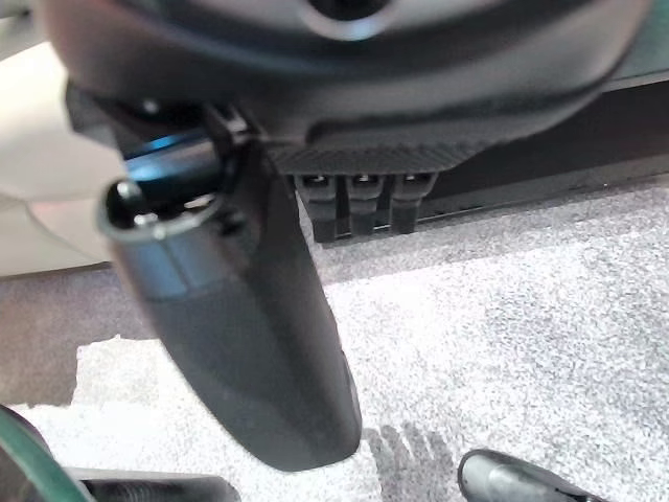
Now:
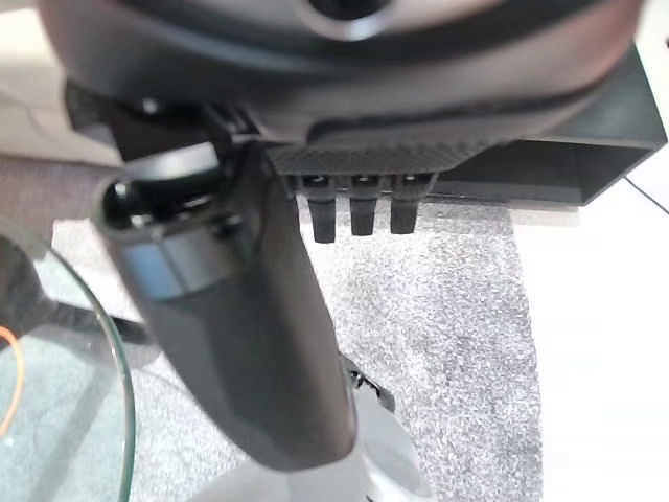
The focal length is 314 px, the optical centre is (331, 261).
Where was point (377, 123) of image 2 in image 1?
on the gripper
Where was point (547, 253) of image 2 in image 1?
out of view
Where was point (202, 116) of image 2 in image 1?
on the gripper
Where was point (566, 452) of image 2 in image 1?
out of view
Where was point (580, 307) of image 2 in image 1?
out of view
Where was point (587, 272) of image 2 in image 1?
out of view
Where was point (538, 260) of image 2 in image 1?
out of view
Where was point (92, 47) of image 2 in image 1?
on the gripper
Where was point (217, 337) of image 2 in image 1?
on the gripper
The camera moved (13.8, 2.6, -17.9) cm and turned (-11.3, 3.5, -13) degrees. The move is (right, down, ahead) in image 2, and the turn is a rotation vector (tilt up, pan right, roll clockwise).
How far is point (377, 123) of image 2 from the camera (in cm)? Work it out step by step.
In image 1: it moves with the camera, so can't triangulate
Depth ≈ 6.1 cm
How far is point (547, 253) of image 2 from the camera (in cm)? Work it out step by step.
In image 1: out of view, so can't triangulate
Depth ≈ 61.2 cm
